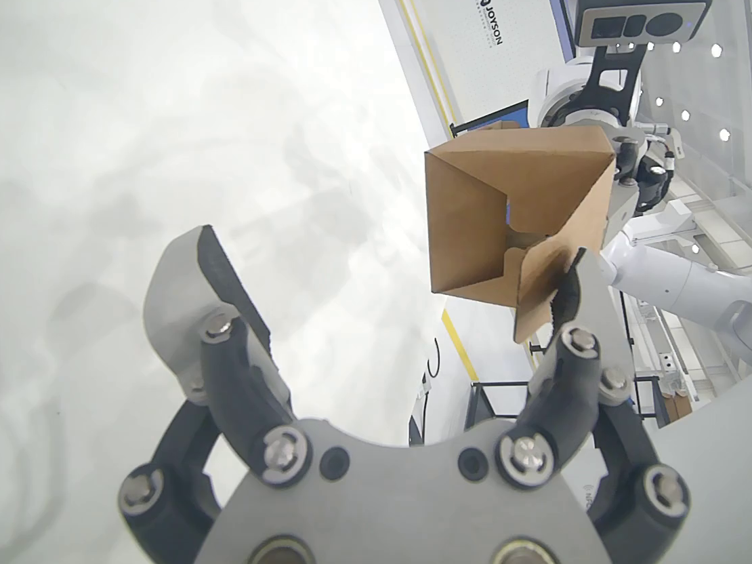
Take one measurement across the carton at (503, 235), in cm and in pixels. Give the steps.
True span ≈ 8.2 cm
Edge pixels: (428, 237), (604, 233)
Apparent span = √((604 - 428)² + (237 - 233)²) = 176 px
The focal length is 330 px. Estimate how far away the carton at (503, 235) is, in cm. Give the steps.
Distance = focal length · true span / apparent span = 330 · 8.2 / 176 = 15.4 cm
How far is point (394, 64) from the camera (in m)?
0.616
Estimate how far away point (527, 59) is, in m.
2.568
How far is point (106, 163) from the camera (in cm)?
18.1
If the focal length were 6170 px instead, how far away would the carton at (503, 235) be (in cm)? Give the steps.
Distance = focal length · true span / apparent span = 6170 · 8.2 / 176 = 287.5 cm
